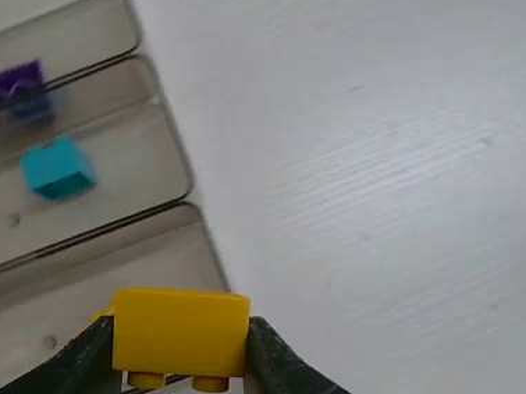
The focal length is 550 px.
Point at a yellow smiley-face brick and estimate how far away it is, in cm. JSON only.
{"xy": [189, 333], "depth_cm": 12.8}
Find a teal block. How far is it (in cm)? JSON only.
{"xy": [56, 169], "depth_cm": 29.7}
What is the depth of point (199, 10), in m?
0.330
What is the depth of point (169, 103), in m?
0.328
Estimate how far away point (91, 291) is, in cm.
32.5
